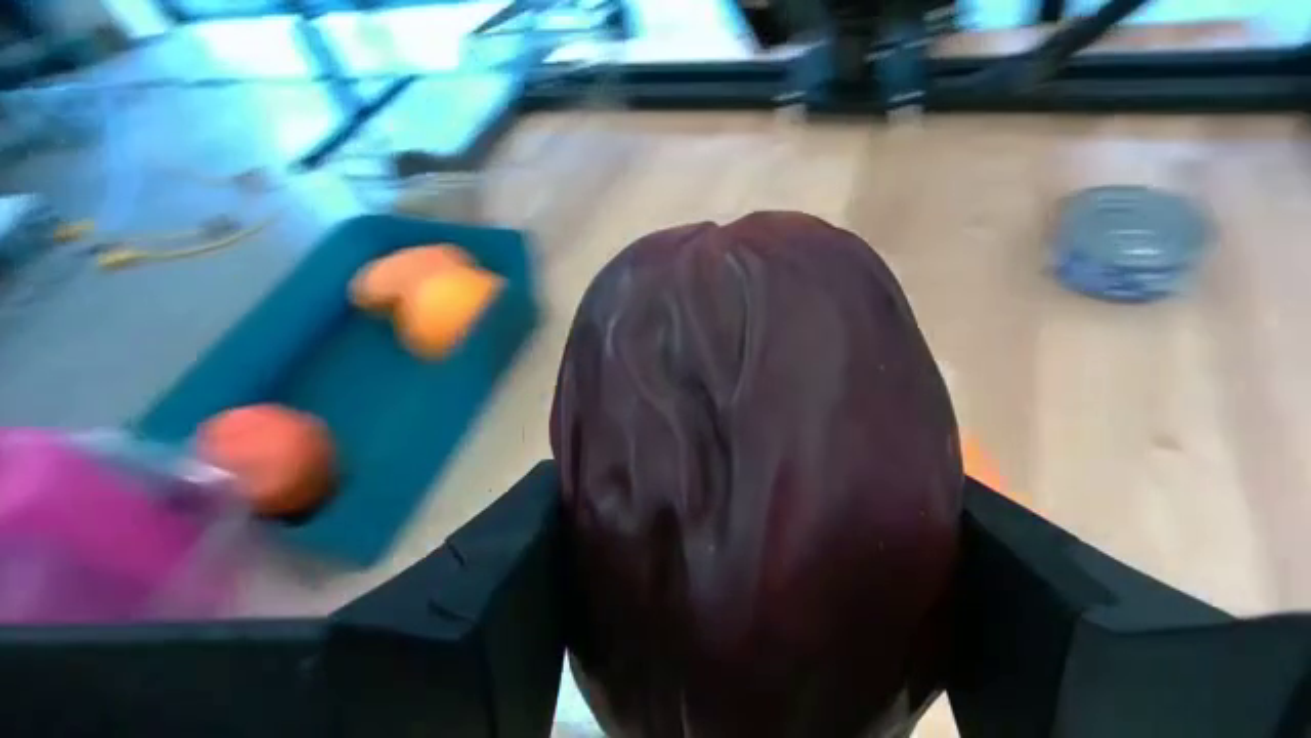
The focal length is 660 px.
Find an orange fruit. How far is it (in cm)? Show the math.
Pixel: (439, 308)
Endpoints: (406, 344), (480, 270)
Span in the image = √((480 − 406)² + (344 − 270)²) = 105 px
Actual span ≈ 7.3 cm
Depth = focal length × actual span / span in the image = 660 × 7.3 / 105 = 45.9 cm
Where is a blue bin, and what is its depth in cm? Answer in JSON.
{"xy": [308, 355], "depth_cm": 52.7}
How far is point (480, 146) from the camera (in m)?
0.711
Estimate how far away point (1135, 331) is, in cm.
43.5
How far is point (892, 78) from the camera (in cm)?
63.2
